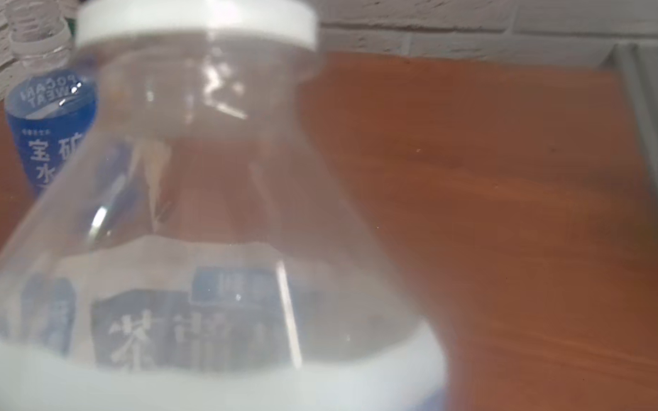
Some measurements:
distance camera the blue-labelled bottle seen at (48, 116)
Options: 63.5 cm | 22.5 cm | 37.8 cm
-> 22.5 cm
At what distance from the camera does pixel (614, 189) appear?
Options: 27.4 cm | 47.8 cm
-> 47.8 cm
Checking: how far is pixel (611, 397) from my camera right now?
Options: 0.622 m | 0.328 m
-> 0.328 m
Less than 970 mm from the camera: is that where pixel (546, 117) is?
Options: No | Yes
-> Yes
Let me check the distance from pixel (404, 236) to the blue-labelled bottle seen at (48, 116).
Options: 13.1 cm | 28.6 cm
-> 28.6 cm
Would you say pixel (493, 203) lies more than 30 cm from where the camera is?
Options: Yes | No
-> Yes
